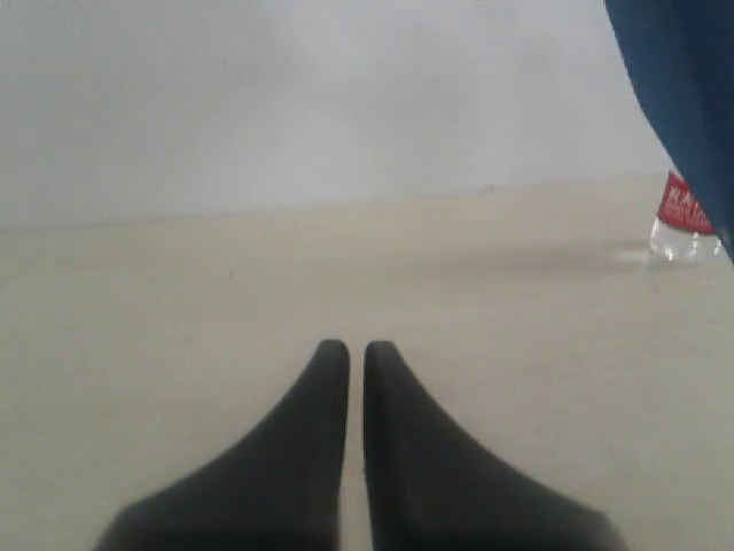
1. Let me know how far beyond the spot at pixel <116, 350> the spot at pixel <501, 203> sits along the viewing direction. In inches, please. Leave out the unit.
9.6
2. What's nearer the camera in this picture, the spot at pixel <293, 240> or the spot at pixel <699, 365>?
spot at pixel <699, 365>
3. Can you tell if the spot at pixel <68, 164> is more than 10 inches away from the camera? Yes or no?
Yes
4. How far does the camera sit from the spot at pixel <442, 222>, in inches? Leave out the unit.
25.2
5. Estimate the camera's range to the spot at pixel <526, 310>. In inches, please. Leave out the unit.
19.1
6. Could you work out the distance between the spot at pixel <526, 310> and the spot at pixel <68, 164>, in inches? Leave out the unit.
19.0
7. How distant is the spot at pixel <699, 365> from the spot at pixel <442, 222>, in inches? Leave out the unit.
11.5
